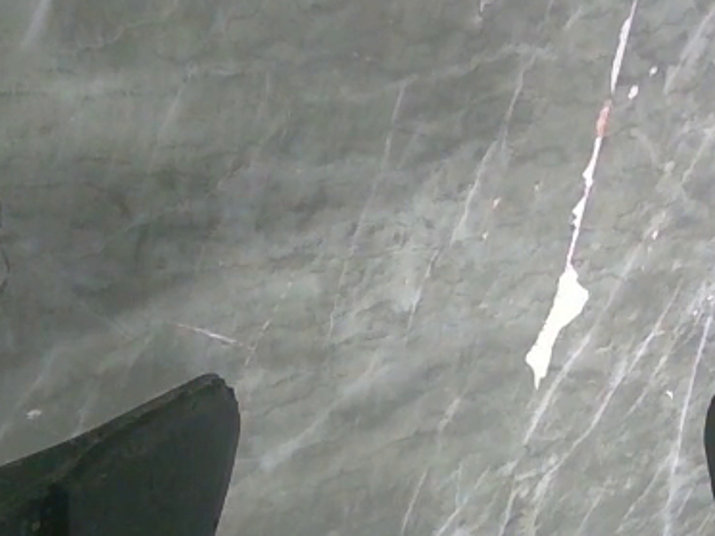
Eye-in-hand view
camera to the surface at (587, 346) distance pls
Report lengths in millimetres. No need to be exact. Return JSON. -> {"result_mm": 256}
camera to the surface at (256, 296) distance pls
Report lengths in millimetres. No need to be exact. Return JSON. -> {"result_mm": 193}
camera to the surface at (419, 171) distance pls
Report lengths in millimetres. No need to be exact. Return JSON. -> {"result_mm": 201}
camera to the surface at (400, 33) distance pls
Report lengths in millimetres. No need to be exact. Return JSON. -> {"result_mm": 185}
